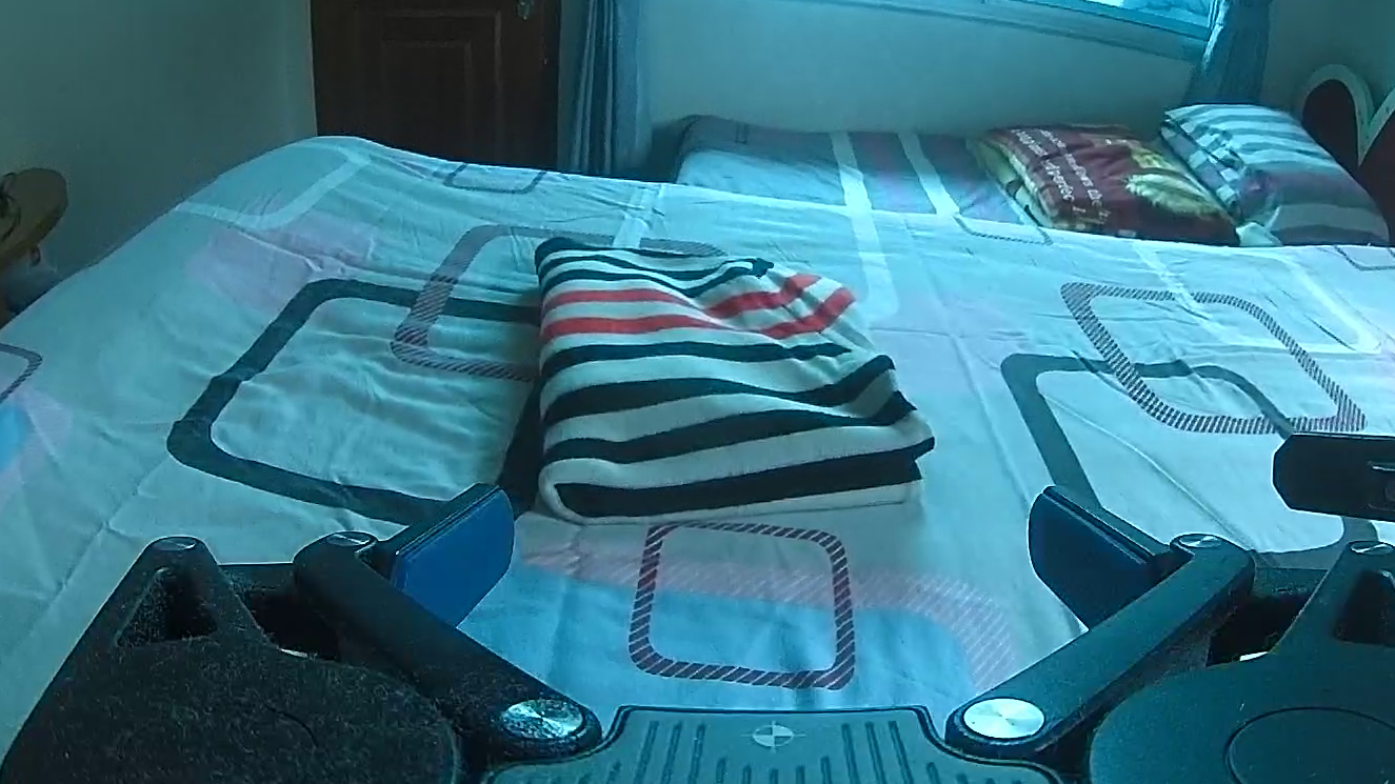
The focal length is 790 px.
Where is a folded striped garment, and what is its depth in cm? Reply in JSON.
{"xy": [717, 382], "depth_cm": 44.8}
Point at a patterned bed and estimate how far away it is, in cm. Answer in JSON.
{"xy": [1249, 314], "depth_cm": 72.8}
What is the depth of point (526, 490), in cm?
41.2
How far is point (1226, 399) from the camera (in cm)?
58.7
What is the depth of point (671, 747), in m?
0.062
